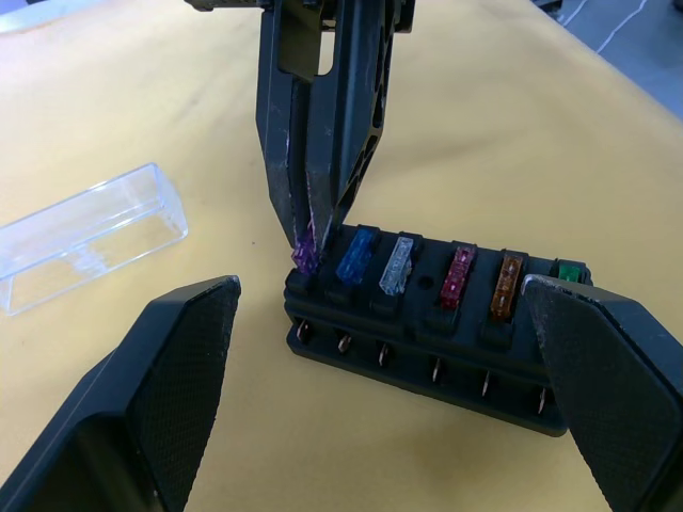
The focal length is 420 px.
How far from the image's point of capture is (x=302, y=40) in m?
0.12

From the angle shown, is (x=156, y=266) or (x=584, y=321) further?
(x=156, y=266)

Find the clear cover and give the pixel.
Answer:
(88, 234)

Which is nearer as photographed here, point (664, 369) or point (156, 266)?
point (664, 369)

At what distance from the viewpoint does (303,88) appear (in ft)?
0.39

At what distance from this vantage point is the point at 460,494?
11.3cm

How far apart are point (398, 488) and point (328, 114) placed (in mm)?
104

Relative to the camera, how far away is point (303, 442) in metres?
0.13

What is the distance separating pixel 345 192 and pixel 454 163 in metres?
0.08

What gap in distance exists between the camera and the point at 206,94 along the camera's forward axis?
292 mm

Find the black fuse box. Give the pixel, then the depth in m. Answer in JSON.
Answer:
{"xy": [427, 339], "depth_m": 0.125}

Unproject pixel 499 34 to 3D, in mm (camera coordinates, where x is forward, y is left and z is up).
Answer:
(265, -99, 140)

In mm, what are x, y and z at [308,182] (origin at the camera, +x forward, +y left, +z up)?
(122, 10, 21)

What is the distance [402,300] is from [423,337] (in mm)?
13

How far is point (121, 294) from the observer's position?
18.7cm

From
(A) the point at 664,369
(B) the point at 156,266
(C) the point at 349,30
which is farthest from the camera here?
(B) the point at 156,266

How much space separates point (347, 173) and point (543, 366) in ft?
0.24

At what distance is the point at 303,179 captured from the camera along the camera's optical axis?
13.0cm

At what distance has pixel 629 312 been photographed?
7.1 centimetres
